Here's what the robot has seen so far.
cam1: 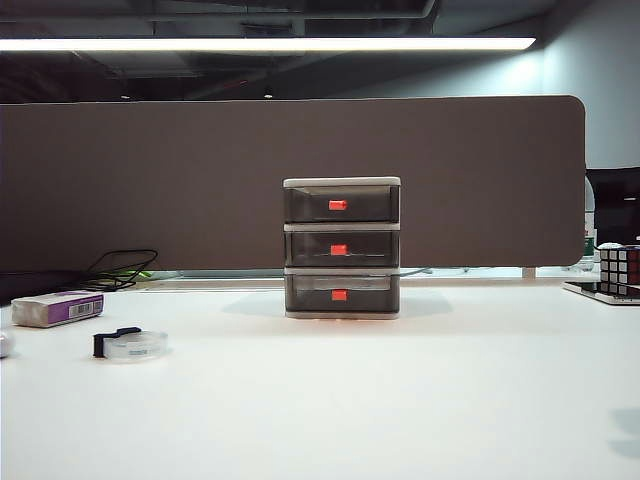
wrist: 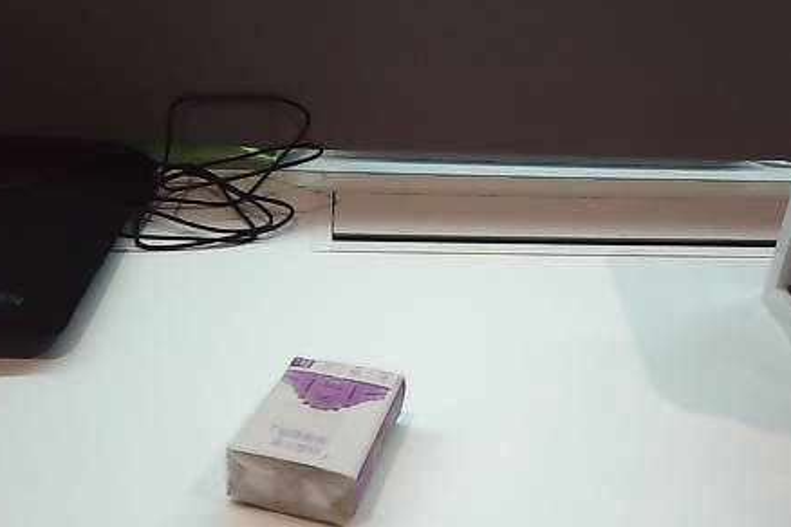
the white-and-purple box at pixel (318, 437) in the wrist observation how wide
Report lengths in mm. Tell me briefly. Something like 59 mm.
